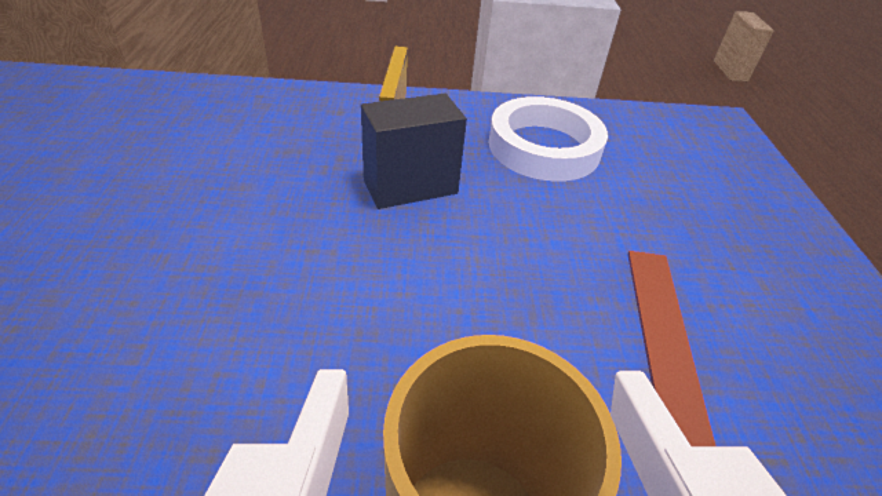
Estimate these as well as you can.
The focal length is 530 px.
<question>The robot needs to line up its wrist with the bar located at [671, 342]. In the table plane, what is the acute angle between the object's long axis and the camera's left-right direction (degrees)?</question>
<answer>83</answer>
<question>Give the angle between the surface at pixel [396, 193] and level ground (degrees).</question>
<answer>90</answer>
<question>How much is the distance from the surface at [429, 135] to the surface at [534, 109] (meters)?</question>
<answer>0.168</answer>
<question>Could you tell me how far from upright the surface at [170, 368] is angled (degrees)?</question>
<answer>90</answer>
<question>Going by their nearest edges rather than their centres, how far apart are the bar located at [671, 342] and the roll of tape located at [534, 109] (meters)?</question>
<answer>0.094</answer>
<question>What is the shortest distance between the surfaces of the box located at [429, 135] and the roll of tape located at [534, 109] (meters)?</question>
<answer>0.054</answer>
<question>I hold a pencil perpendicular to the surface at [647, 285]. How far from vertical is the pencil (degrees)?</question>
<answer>0</answer>
